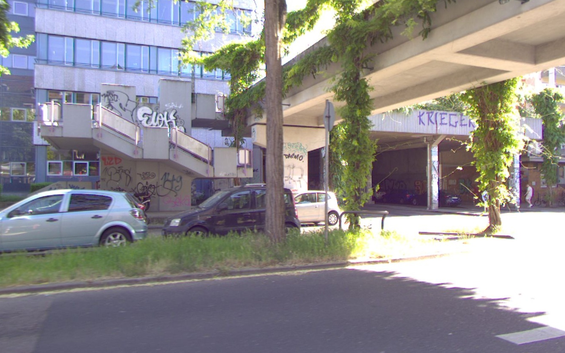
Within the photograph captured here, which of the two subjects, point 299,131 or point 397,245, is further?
point 299,131

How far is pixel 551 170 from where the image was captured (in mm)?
32647

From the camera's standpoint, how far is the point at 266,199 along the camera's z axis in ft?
27.9

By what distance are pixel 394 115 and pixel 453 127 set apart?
15.8ft

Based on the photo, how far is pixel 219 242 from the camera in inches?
309

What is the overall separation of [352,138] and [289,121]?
37.2ft

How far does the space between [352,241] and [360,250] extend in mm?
248

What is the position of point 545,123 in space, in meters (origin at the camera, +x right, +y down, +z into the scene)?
(19.83, -3.84, 32.53)

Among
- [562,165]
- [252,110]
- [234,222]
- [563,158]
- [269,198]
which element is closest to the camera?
[269,198]

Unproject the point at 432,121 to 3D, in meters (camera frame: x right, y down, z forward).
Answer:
(9.64, -3.41, 27.43)

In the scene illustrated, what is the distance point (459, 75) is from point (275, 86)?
823 centimetres

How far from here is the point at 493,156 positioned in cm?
1365

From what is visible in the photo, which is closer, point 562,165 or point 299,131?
point 299,131

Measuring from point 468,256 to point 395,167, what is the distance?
118ft

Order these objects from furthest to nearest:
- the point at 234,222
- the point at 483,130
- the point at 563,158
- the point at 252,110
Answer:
1. the point at 563,158
2. the point at 252,110
3. the point at 483,130
4. the point at 234,222

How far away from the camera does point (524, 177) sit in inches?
1450

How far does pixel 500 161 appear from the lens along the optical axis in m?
14.3

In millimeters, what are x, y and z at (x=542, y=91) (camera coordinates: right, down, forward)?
(19576, -6138, 32400)

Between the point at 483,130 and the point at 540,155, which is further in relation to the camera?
the point at 540,155

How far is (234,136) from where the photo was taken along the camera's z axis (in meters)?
22.1

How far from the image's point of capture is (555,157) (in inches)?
1285

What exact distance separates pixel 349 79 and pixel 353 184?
2.87 meters

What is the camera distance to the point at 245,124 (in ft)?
77.5
